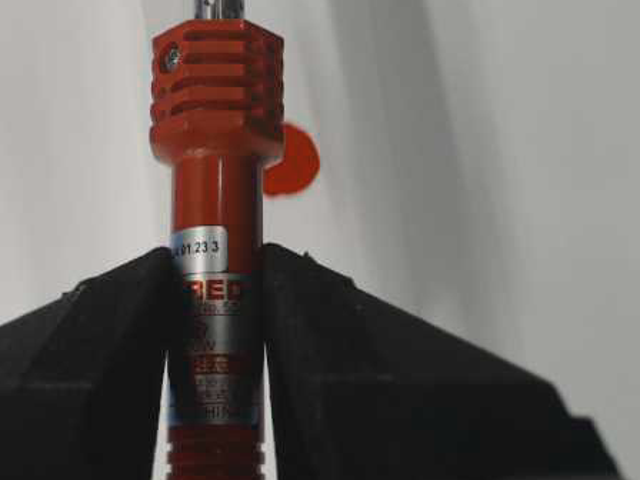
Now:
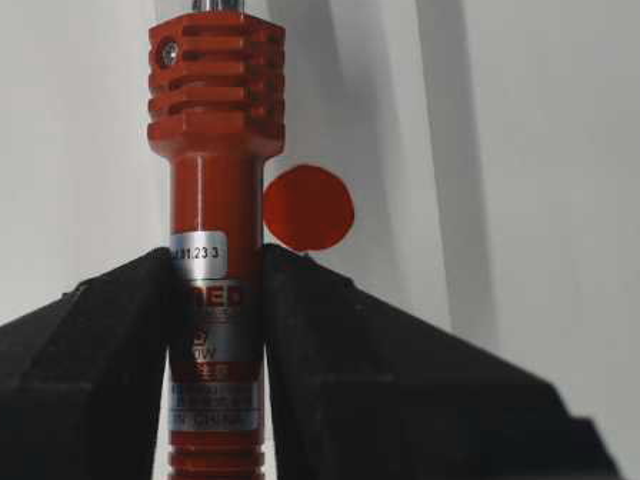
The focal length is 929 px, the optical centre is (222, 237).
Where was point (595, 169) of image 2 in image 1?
[535, 129]
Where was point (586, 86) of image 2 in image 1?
[524, 56]
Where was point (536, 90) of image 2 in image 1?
[479, 61]
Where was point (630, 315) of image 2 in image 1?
[575, 259]
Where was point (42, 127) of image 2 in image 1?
[42, 106]
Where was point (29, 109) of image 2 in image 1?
[30, 90]
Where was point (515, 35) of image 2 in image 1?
[458, 13]
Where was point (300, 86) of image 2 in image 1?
hidden
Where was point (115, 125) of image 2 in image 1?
[106, 101]
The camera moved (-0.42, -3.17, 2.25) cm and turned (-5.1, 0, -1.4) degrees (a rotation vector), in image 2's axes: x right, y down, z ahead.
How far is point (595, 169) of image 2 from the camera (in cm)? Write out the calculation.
Match in image 1: (535, 129)
Lens distortion: small
With the camera's turn undone = (535, 129) rotated by (5.1, 0, 1.4) degrees = (543, 52)
Disparity in y = 52 - 169 = -117 px
Pixels from centre = 52 - 237 = -185 px
Depth = (focal length · move down - pixels from centre · move ahead) / disparity = (929 · (-3.17) - (-185) · 2.25) / (-117) = (-2944.93 - (-416.25)) / (-117) = -2528.68 / (-117) = 21.6 cm
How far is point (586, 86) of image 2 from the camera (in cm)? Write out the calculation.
Match in image 1: (524, 56)
Lens distortion: small
With the camera's turn undone = (524, 56) rotated by (5.1, 0, 1.4) degrees = (536, -24)
Disparity in y = -24 - 86 = -110 px
Pixels from centre = -24 - 237 = -261 px
Depth = (focal length · move down - pixels from centre · move ahead) / disparity = (929 · (-3.17) - (-261) · 2.25) / (-110) = (-2944.93 - (-587.25)) / (-110) = -2357.68 / (-110) = 21.4 cm
